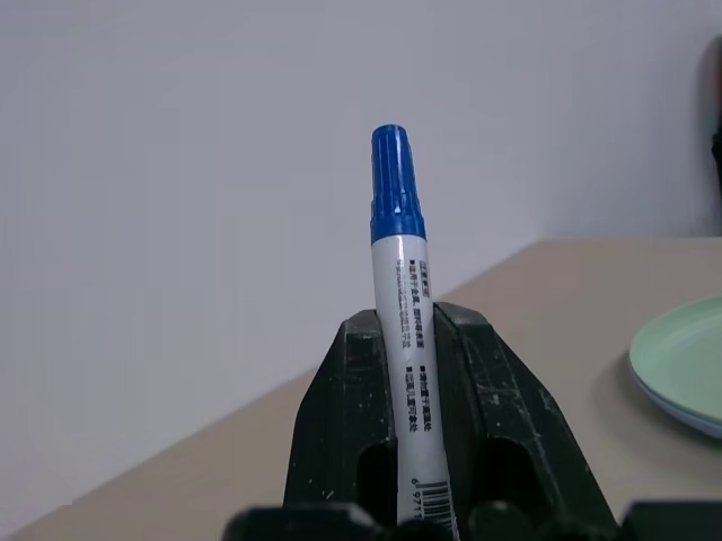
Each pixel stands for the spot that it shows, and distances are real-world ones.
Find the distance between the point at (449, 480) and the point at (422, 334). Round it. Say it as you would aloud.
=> one inch
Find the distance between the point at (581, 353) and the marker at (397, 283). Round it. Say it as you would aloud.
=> sixteen inches
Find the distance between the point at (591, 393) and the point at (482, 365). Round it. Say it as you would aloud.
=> fifteen inches
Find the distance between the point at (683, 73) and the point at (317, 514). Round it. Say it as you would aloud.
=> forty-seven inches
